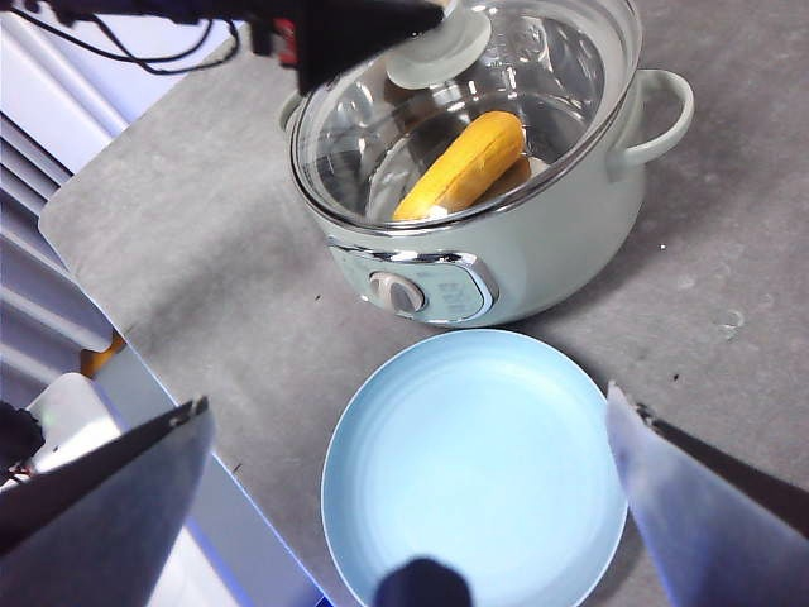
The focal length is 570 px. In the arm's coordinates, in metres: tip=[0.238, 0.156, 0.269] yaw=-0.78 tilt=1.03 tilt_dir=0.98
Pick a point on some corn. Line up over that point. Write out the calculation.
Corn: pixel (460, 167)
Going straight down, the gripper lands at: (537, 597)
Offset right in the image ≈ -0.014 m
Offset up in the image ≈ 0.272 m
Image right, in the arm's axes = (cos(yaw), sin(yaw)) = (cos(-0.78), sin(-0.78)) = (0.711, -0.703)
Image up, in the arm's axes = (-sin(yaw), cos(yaw)) = (0.703, 0.711)
Move = offset right × image right + offset up × image up = -0.014 × (0.711, -0.703) + 0.272 × (0.703, 0.711) = (0.181, 0.203) m
Target = tip + move = (0.238, 0.156) + (0.181, 0.203) = (0.419, 0.359) m
Length of the move = √(0.181² + 0.203²) = 0.272 m
Lined up to begin with (within 0.02 m)? 0.272 ≥ 0.02, so no
